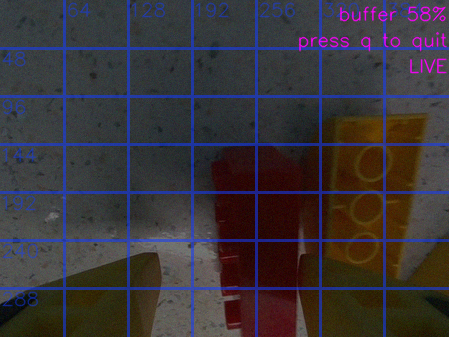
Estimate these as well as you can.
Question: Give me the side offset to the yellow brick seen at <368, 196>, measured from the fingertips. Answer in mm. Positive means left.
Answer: -50

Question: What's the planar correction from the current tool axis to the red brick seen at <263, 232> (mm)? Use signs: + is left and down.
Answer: [-10, -19]

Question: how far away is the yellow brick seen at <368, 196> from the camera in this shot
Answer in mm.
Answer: 97

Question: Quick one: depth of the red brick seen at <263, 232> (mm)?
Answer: 81

